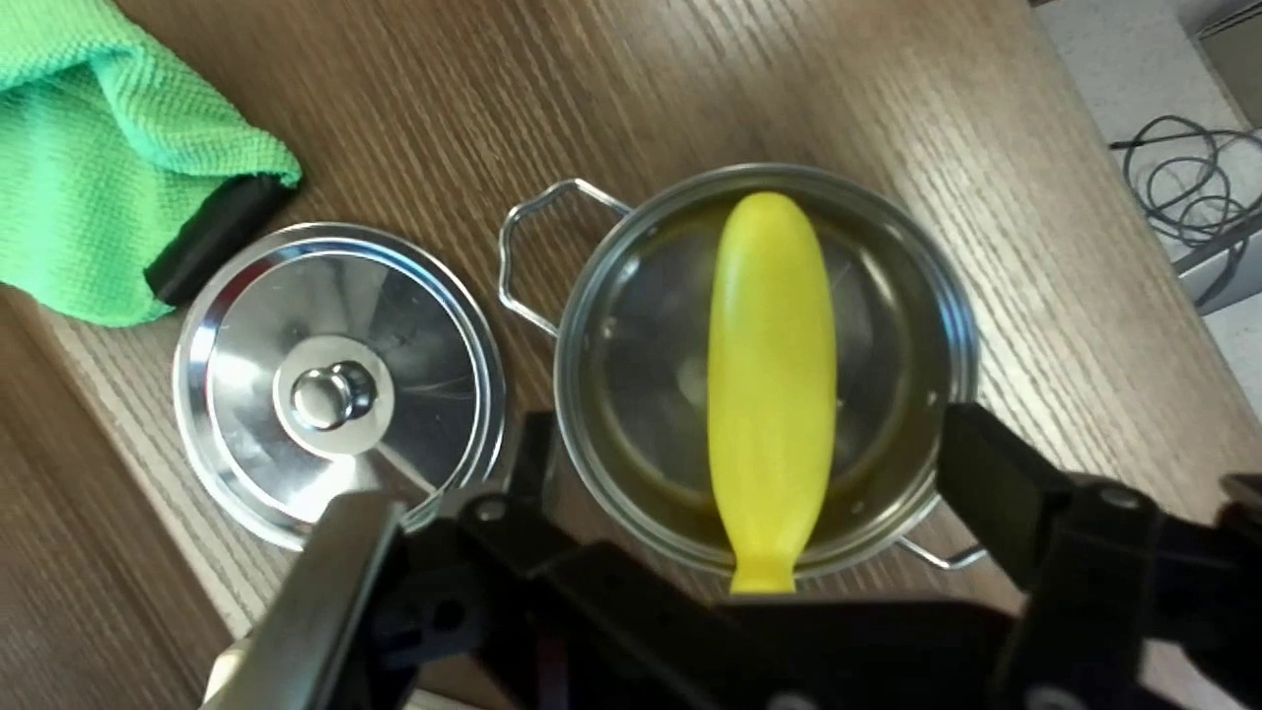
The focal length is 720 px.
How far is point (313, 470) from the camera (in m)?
0.223
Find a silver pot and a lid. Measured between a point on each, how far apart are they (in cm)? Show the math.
Silver pot: at (628, 376), depth ≈ 20.4 cm
Lid: at (339, 373), depth ≈ 21.7 cm
Gap in the image plane ≈ 8.6 cm
Depth gap = 21.7 − 20.4 = 1.3 cm
Straight-line distance = √(gap in the image plane² + depth gap²) = √(8.6² + 1.3²) = 8.7 cm
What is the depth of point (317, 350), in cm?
21.9
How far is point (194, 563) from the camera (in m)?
0.232
